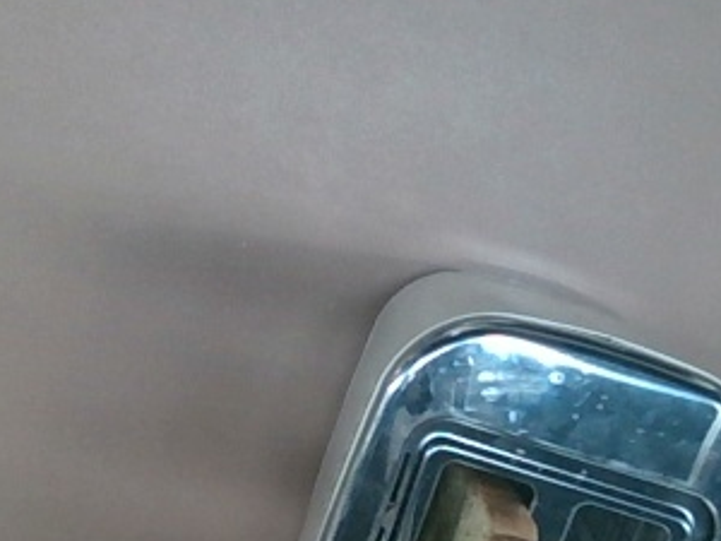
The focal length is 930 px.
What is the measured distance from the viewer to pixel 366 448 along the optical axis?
0.352 m

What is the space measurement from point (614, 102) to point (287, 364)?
0.726 feet

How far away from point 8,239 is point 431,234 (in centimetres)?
23.8

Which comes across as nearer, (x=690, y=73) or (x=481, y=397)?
(x=481, y=397)

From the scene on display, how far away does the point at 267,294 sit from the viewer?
1.713 ft

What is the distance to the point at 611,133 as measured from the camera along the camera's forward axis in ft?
1.685

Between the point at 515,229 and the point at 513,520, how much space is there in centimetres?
21.6

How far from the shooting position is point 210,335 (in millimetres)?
525

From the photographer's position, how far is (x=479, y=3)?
1.665 feet

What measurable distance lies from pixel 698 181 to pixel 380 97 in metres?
0.172

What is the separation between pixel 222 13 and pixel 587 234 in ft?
0.745

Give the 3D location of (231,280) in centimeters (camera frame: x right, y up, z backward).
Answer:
(-7.3, -0.6, -52.2)

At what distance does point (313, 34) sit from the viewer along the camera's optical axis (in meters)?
0.509

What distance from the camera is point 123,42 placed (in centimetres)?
50.9

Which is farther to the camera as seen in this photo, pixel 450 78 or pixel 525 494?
pixel 450 78

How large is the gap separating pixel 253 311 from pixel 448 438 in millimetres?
202

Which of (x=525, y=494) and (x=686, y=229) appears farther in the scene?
(x=686, y=229)

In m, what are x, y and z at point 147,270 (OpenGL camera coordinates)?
(-0.120, 0.000, -0.521)

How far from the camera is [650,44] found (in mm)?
509

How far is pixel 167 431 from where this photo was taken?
530mm

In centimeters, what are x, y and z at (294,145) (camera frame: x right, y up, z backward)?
(-3.7, 6.6, -51.4)
